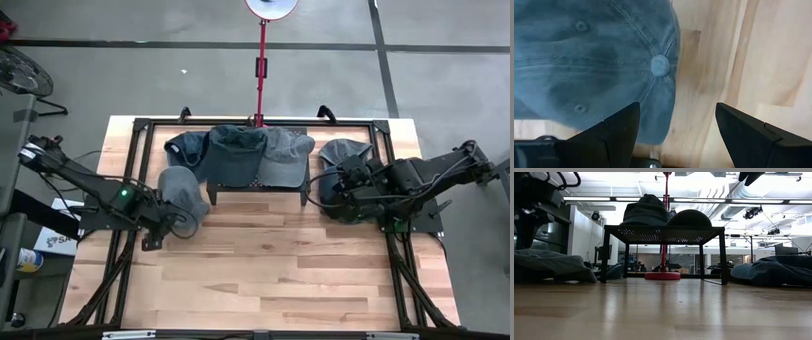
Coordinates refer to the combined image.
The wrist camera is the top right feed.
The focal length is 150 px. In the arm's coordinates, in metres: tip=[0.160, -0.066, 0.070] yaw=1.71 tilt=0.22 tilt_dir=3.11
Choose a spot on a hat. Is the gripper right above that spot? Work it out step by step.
Hat: at (593, 66)
Going straight down, the gripper lands at: (676, 107)
Gap right in the picture ≈ -0.065 m
Gap up in the picture ≈ 0.033 m
Picture right, in the arm's axes = (cos(yaw), sin(yaw)) = (cos(1.71), sin(1.71)) = (-0.139, 0.990)
Picture up, in the arm's axes = (-sin(yaw), cos(yaw)) = (-0.990, -0.139)
Move = gap right × picture right + gap up × picture up = -0.065 × (-0.139, 0.990) + 0.033 × (-0.990, -0.139) = (-0.024, -0.069) m
Target = tip + move = (0.160, -0.066) + (-0.024, -0.069) = (0.136, -0.135) m
Distance to move = √((-0.024)² + (-0.069)²) = 0.073 m
Lined up (within 0.02 m)? 0.073 ≥ 0.02, so no
